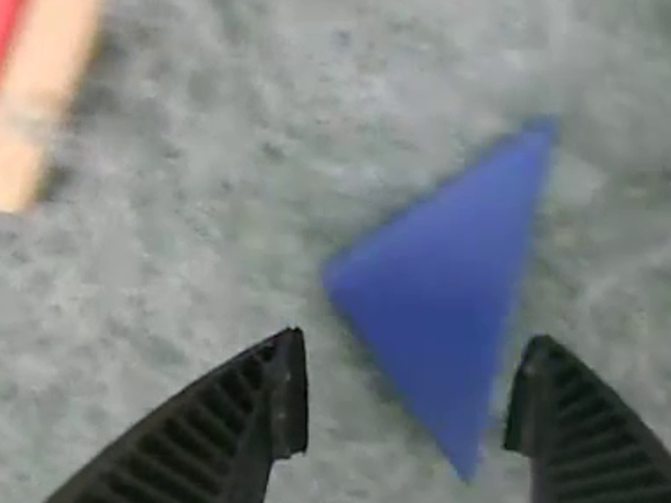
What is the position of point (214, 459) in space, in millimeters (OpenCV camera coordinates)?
(-15, 26, 102)

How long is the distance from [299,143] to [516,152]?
0.038 m

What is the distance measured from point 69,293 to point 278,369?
0.043 meters

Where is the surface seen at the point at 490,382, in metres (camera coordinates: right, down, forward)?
(0.029, 0.025, 0.149)

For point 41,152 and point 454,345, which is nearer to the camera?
point 41,152

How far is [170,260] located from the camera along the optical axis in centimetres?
14.0

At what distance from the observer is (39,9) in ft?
0.394

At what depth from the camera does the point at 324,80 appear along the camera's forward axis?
135mm

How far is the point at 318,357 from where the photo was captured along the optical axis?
0.147 metres

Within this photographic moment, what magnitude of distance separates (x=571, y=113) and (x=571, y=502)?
0.073 m

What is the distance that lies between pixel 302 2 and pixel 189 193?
0.037m

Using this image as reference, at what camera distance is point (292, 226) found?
141 mm

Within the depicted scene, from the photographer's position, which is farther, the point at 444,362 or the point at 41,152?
the point at 444,362

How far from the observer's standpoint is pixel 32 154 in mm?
125

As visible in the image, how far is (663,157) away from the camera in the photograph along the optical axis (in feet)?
0.472

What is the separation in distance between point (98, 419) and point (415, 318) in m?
0.059

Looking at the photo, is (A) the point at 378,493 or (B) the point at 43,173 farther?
(A) the point at 378,493

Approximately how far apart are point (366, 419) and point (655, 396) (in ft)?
0.190

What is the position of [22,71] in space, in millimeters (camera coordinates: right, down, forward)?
(-47, -27, 122)

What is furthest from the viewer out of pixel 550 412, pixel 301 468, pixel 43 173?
pixel 301 468

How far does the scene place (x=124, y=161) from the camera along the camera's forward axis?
0.442 feet

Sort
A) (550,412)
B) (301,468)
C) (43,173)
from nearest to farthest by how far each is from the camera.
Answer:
(550,412), (43,173), (301,468)

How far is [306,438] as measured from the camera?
0.129m
